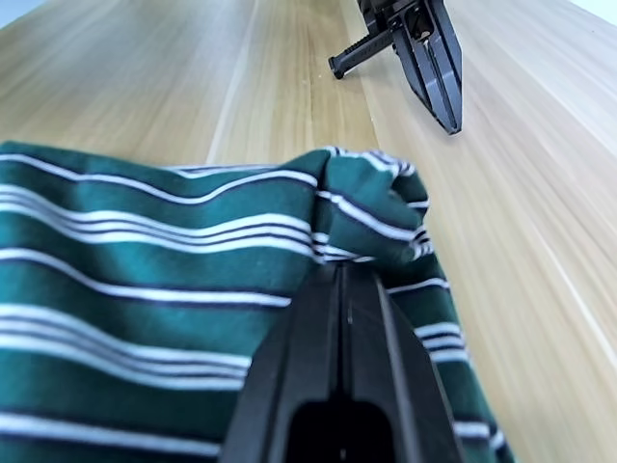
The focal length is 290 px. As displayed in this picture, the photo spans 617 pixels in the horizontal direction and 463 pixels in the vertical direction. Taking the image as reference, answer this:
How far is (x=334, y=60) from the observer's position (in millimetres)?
248

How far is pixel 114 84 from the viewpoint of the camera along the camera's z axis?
0.722 ft

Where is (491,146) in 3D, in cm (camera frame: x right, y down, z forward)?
(12.5, -7.3, 20.9)

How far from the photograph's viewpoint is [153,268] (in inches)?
4.28

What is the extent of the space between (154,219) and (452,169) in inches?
6.85

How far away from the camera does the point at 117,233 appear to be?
11.6cm

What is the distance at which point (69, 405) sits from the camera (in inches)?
3.29

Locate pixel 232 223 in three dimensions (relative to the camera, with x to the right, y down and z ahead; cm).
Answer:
(-3.1, -1.0, 11.0)

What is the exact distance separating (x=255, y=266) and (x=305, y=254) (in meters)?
0.018

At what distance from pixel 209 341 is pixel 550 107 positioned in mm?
322

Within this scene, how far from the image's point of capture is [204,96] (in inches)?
8.69

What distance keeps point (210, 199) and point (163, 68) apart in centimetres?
19.9

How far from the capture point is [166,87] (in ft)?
0.734

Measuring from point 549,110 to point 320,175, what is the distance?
262 millimetres

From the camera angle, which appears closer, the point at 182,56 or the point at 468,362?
the point at 468,362

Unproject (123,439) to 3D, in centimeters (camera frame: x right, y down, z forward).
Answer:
(-5.6, 5.5, 8.5)

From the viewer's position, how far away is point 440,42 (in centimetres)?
19.2

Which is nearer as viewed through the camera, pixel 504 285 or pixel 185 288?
pixel 185 288

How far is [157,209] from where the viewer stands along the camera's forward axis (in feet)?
0.394

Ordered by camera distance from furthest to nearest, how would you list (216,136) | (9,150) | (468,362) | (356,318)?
(216,136)
(9,150)
(468,362)
(356,318)

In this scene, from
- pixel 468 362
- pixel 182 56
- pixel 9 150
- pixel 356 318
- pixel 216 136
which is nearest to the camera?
pixel 356 318

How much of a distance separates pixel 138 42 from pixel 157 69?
0.062 m
